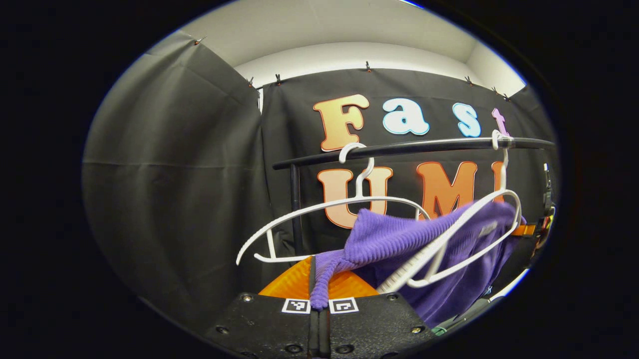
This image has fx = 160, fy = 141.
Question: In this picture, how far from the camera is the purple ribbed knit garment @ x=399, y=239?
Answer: 11.3 cm

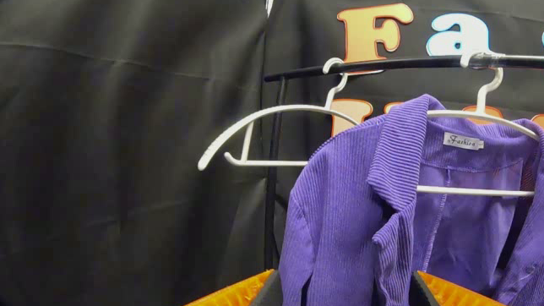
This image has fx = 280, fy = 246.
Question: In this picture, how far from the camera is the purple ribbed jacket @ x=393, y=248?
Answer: 20.5 cm

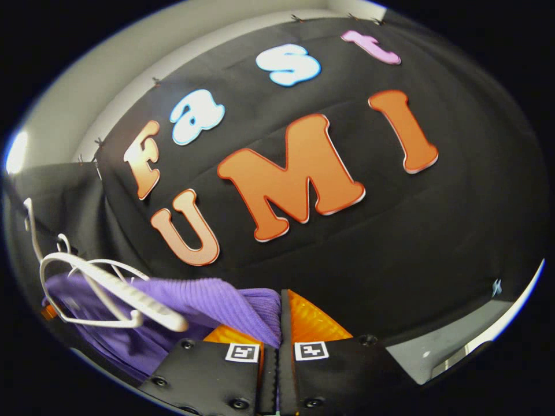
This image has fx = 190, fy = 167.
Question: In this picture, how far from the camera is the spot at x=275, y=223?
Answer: 54.8 cm

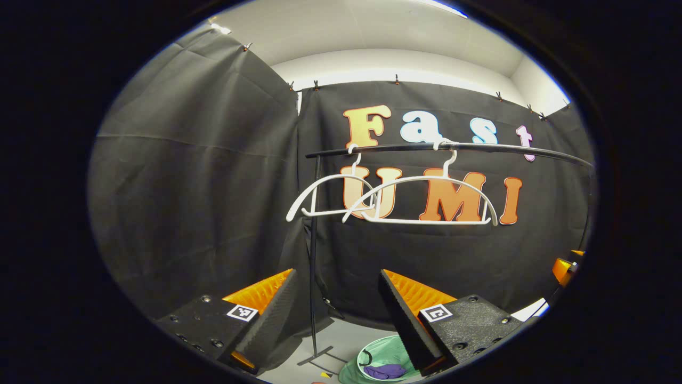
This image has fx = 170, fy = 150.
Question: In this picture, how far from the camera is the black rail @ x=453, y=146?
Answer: 30.5 cm

